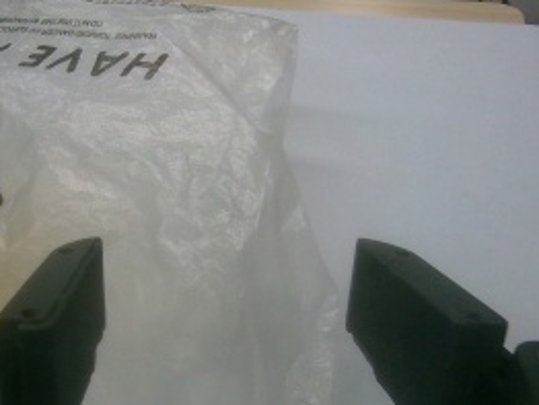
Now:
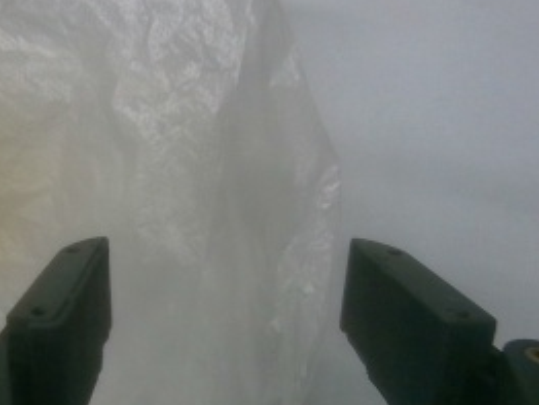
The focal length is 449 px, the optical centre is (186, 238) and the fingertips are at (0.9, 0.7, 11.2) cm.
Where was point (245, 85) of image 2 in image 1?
[263, 229]
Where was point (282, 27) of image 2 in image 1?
[291, 187]
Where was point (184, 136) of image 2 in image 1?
[213, 267]
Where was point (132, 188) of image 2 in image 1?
[168, 305]
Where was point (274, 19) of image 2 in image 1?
[285, 182]
